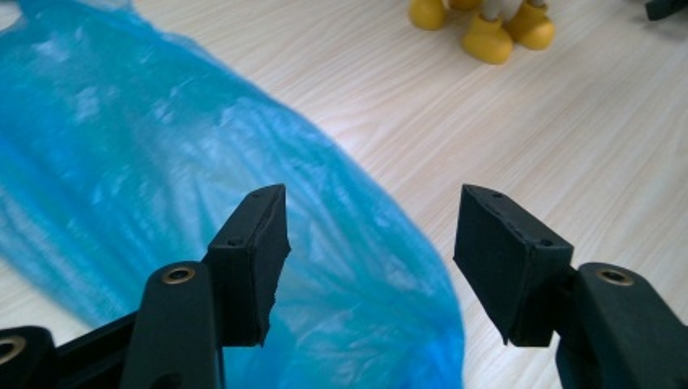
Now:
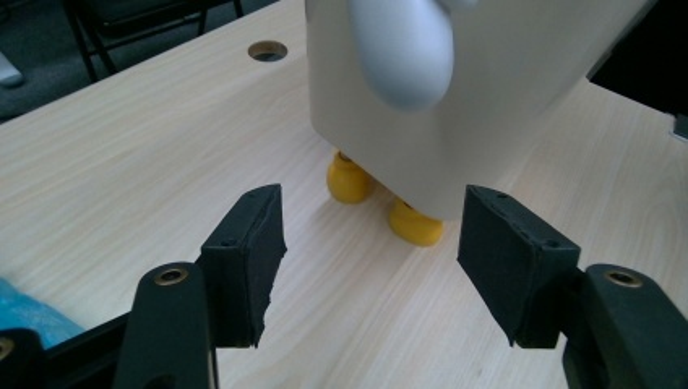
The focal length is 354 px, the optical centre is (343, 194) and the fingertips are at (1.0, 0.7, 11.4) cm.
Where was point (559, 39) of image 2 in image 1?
out of view
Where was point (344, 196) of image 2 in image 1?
[423, 22]
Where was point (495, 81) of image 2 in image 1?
out of view
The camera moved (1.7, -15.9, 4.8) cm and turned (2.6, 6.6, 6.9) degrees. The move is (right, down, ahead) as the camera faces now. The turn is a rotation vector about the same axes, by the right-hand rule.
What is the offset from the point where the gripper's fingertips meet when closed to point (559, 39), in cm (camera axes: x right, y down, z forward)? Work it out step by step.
In image 1: out of view, so can't triangulate
Depth: about 13.8 cm
Right of the camera = (x - centre x) * depth / focal length = (559 - 343) * 13.8 / 354 = 8.4 cm
Down from the camera = (y - centre y) * depth / focal length = (39 - 194) * 13.8 / 354 = -6.0 cm
Offset = (right, down, depth) - fingertips = (8.4, -6.0, 13.8) - (1.0, 0.7, 11.4) = (7.4, -6.7, 2.4) cm
Between the fingers? no
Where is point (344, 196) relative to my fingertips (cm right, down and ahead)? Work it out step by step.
In image 1: (423, 22)
Lens distortion: small
Without the rotation = (423, 22) rotated by (-2.6, -6.6, -6.9) degrees = (361, 38)
Shift in y = 38 - 196 = -158 px
Pixels from centre = 38 - 194 = -156 px
Depth = (focal length * move down - pixels from centre * move ahead) / shift = (354 * (-15.9) - (-156) * 4.8) / (-158) = (-5628.6 - (-748.8)) / (-158) = -4879.8 / (-158) = 30.9 cm
Right of the camera = (x - centre x) * depth / focal length = (344 - 343) * 30.9 / 354 = 0.1 cm
Down from the camera = (y - centre y) * depth / focal length = (196 - 194) * 30.9 / 354 = 0.2 cm
Offset = (right, down, depth) - fingertips = (0.1, 0.2, 30.9) - (1.0, 0.7, 11.4) = (-0.9, -0.5, 19.5) cm
Between the fingers? no
